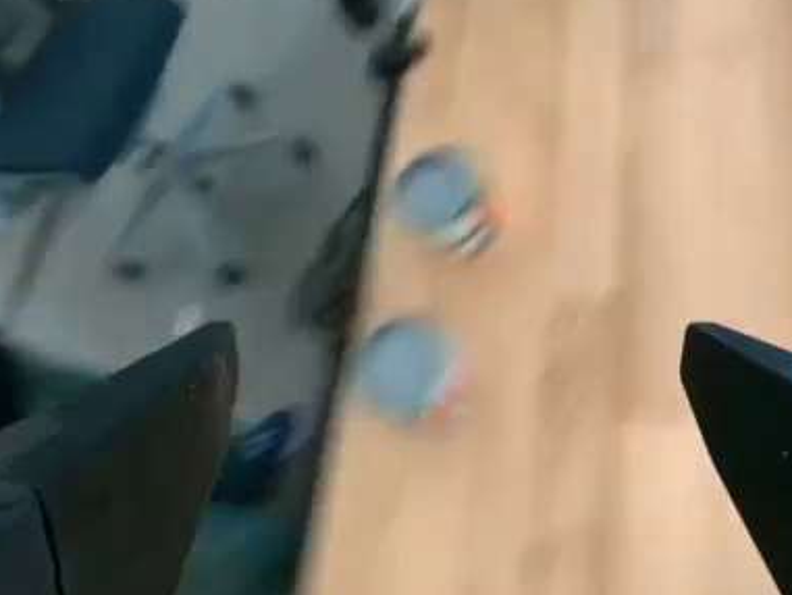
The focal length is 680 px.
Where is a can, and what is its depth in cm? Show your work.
Pixel: (445, 209)
Endpoints: (420, 157), (468, 254)
Apparent size = sqrt((468 - 420)^2 + (254 - 157)^2) = 108 px
Actual size ≈ 7.8 cm
Distance = focal length * actual size / apparent size = 680 * 7.8 / 108 = 49.1 cm
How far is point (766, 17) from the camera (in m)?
0.487
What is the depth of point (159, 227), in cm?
209.9
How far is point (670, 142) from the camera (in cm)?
47.6
